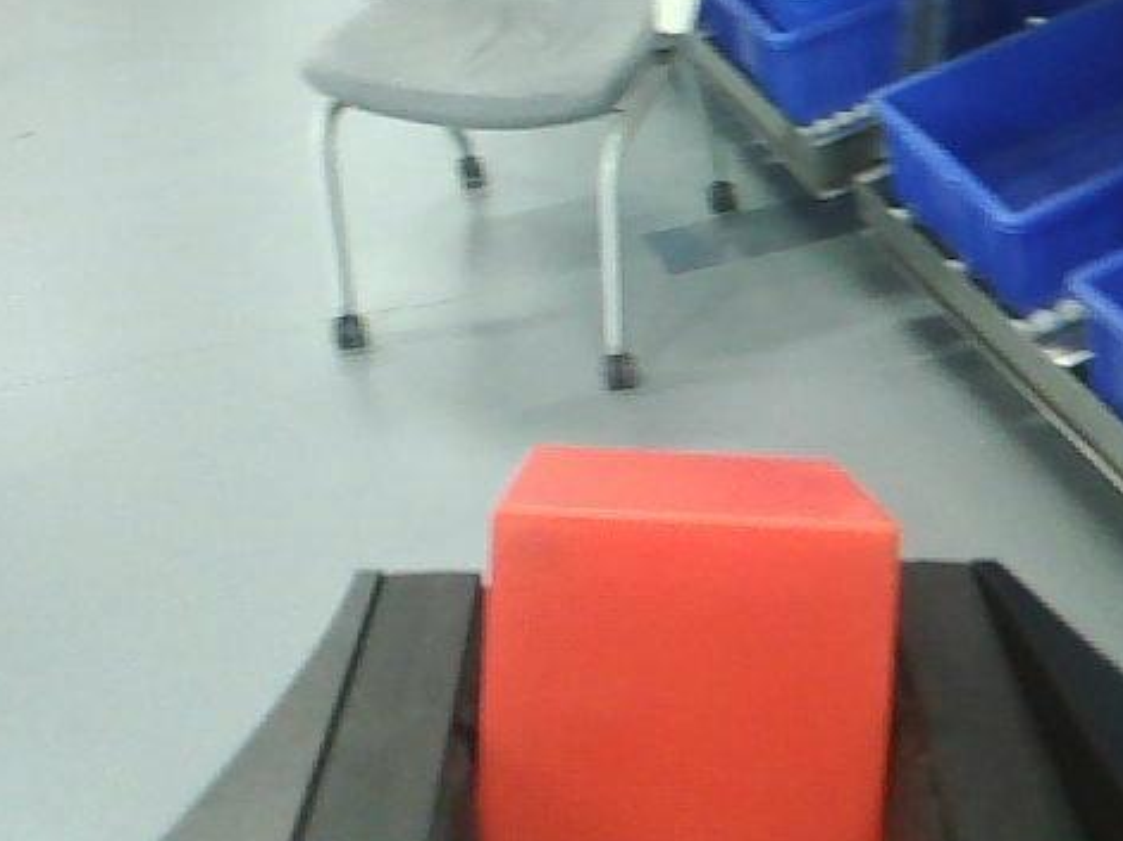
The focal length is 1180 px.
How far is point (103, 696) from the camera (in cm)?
132.5
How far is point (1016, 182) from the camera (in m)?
1.584
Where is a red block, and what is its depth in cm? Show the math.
Pixel: (692, 606)
Endpoints: (485, 674), (890, 691)
Apparent size = sqrt((890 - 485)^2 + (691 - 674)^2) = 405 px
Actual size ≈ 3.5 cm
Depth = focal length * actual size / apparent size = 1180 * 3.5 / 405 = 10.2 cm
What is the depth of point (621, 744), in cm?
10.3
